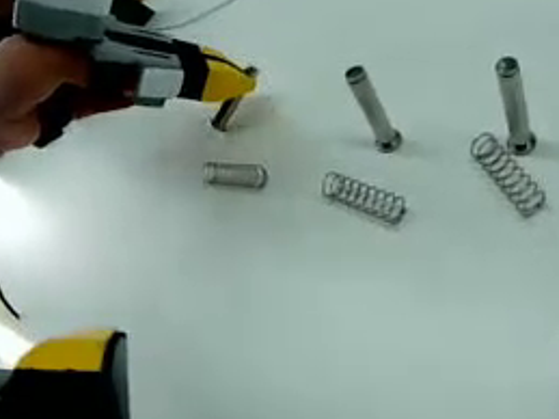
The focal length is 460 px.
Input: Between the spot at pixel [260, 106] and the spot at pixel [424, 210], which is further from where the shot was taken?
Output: the spot at pixel [260, 106]
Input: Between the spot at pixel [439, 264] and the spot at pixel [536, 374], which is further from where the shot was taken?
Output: the spot at pixel [439, 264]
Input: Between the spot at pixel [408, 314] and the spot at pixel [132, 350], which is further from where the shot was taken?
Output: the spot at pixel [132, 350]
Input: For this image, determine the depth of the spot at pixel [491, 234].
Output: 0.200 meters
